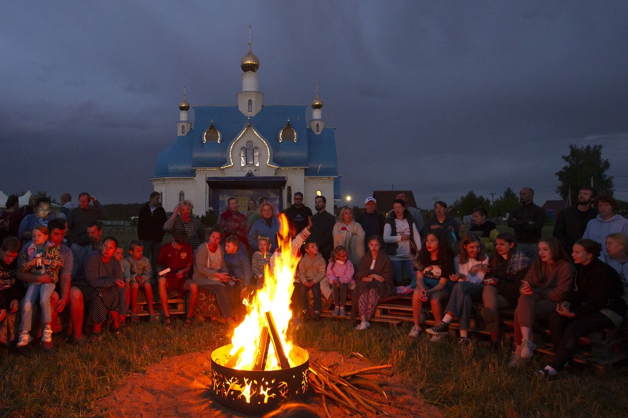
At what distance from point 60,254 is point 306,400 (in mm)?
3988

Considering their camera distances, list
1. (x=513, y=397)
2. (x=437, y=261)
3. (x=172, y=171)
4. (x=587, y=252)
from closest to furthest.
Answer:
(x=513, y=397) → (x=587, y=252) → (x=437, y=261) → (x=172, y=171)

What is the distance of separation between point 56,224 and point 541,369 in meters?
6.53

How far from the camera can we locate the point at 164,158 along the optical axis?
32.6 m

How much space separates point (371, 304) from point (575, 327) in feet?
9.76

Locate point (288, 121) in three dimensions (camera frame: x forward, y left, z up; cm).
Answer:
(3326, 181, 584)

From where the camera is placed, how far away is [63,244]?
690 centimetres

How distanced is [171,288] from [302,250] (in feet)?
8.03

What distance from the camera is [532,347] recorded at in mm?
6539

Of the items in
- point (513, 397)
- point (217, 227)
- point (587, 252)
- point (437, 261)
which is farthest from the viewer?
point (217, 227)

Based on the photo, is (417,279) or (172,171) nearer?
(417,279)

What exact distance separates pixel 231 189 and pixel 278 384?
2537 centimetres

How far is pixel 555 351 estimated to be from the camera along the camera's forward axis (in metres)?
6.35

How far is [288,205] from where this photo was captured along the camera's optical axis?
31.4 metres

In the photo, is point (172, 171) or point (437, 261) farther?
point (172, 171)

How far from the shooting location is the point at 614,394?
5.64 meters

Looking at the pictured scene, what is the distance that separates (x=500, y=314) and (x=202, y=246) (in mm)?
4669

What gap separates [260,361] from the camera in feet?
17.7

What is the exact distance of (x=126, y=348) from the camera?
6513mm

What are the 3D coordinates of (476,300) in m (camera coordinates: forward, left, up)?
(7.52, -2.28, -1.33)

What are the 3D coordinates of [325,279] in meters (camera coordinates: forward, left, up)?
(8.86, -0.17, -1.26)

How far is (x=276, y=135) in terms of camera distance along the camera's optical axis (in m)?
33.5
